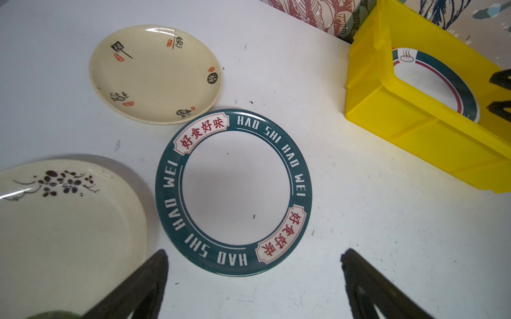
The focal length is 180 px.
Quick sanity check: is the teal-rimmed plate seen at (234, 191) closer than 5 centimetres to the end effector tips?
no
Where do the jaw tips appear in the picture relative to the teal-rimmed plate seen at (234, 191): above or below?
below
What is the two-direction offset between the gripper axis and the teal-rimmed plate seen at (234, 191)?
2.5 centimetres left, 4.6 centimetres down
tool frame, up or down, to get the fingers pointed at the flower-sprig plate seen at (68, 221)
down
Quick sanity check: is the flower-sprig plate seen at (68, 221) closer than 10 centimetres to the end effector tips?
no
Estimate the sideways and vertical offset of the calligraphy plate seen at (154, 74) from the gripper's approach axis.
13.3 centimetres left, 7.1 centimetres up
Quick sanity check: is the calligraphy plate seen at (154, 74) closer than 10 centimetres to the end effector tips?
no
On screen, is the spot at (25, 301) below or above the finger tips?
below
